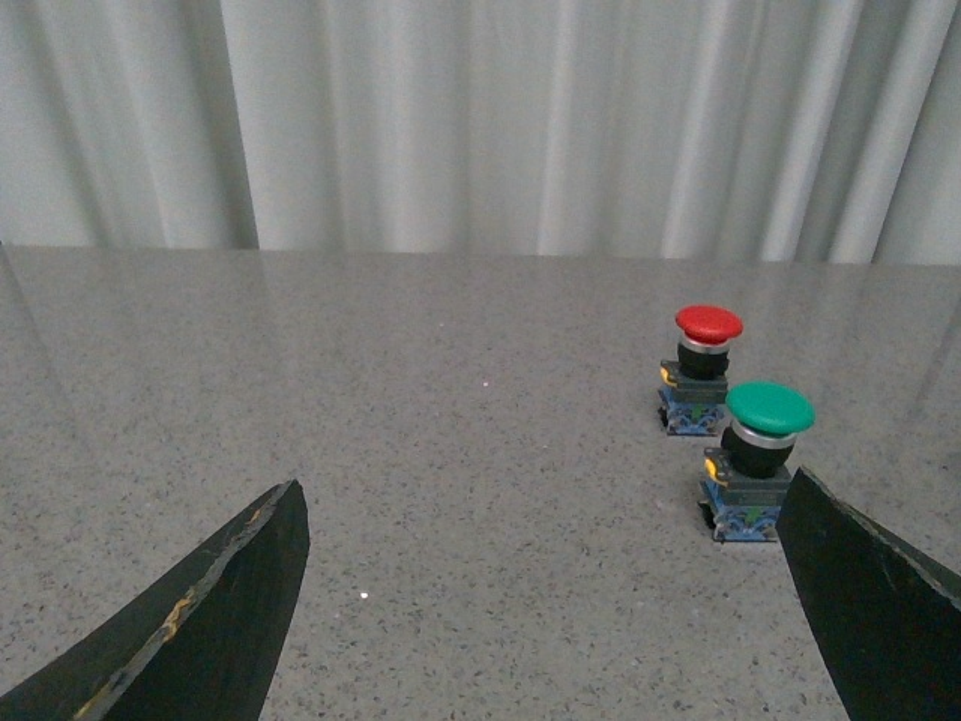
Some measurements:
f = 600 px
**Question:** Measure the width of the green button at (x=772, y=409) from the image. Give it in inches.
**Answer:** Approx. 1.4 in.

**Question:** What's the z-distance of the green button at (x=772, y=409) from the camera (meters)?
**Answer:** Approx. 0.264 m.

